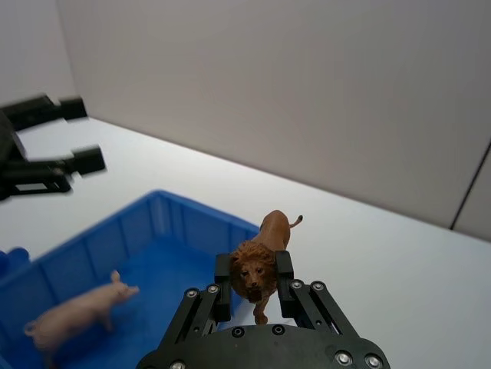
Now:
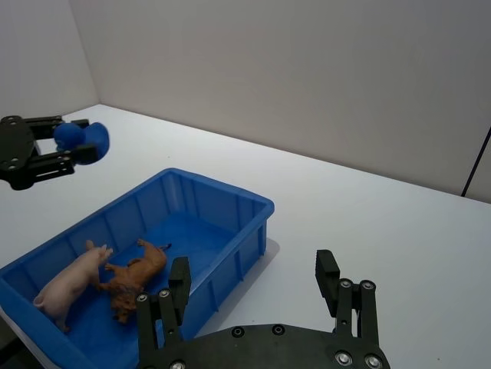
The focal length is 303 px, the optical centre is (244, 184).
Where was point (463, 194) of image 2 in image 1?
[451, 227]
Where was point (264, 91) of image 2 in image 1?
[256, 116]
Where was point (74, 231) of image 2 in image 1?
[49, 258]
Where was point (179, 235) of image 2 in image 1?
[165, 263]
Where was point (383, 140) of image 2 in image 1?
[375, 171]
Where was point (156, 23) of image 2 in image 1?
[149, 41]
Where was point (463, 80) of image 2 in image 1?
[454, 117]
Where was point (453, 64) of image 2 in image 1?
[444, 101]
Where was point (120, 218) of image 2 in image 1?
[102, 244]
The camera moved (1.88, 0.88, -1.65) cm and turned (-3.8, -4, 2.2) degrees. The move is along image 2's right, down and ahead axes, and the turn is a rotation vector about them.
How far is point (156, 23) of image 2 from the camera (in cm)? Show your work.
In image 1: (149, 41)
Lens distortion: small
With the camera's turn undone = (149, 41) rotated by (3.8, 4, -2.2) degrees = (163, 22)
Shift in x = 163 - 156 = 7 px, too small to triangulate
Depth ≈ 64.2 cm
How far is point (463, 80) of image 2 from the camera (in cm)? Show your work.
In image 1: (454, 117)
Lens distortion: small
With the camera's turn undone = (454, 117) rotated by (3.8, 4, -2.2) degrees = (488, 82)
Shift in x = 488 - 463 = 25 px
Pixels from centre = 488 - 244 = 244 px
Depth = (focal length · move right - pixels from centre · move ahead) / shift = (303 · 1.88 - 244 · (-1.65)) / 25 = (569.64 - (-402.6)) / 25 = 972.24 / 25 = 38.9 cm
